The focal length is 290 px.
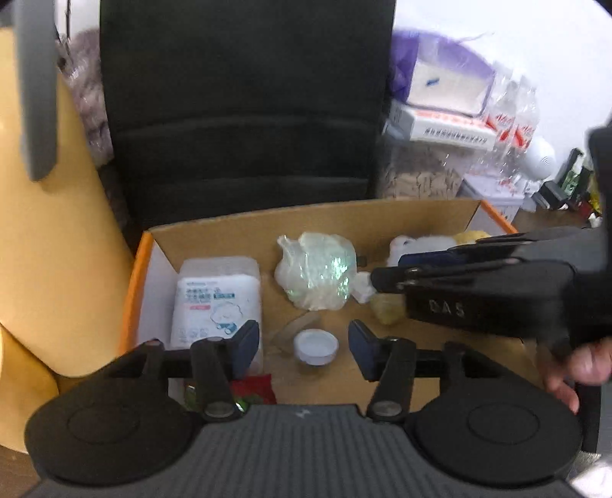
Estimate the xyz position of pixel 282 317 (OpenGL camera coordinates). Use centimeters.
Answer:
(-1.8, -4.9, -22.1)

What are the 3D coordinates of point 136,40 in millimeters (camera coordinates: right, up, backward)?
(-135, 171, -150)

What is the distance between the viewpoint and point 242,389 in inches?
5.62

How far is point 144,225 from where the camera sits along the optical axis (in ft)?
0.885

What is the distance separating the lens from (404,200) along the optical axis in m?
0.240

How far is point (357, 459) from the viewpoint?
4.3cm

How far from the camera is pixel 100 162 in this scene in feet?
0.693

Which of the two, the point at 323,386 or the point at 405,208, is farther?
the point at 405,208

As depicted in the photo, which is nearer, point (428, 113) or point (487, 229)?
point (428, 113)

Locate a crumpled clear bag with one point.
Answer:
(315, 270)

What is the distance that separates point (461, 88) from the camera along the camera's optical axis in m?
0.196

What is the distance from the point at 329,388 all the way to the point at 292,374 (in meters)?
0.028

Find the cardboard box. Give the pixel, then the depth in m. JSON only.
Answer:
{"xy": [244, 226], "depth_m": 0.211}

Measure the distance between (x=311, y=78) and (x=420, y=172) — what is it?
14.8 cm

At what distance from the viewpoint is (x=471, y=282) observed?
10.9cm

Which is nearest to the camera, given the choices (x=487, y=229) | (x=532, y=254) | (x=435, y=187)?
(x=532, y=254)

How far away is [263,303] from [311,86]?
0.596ft

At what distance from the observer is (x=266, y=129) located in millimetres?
227

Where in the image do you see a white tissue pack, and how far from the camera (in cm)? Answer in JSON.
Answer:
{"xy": [218, 302], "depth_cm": 18.3}

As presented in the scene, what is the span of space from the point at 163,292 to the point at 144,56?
0.189 meters

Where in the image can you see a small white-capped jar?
(315, 346)
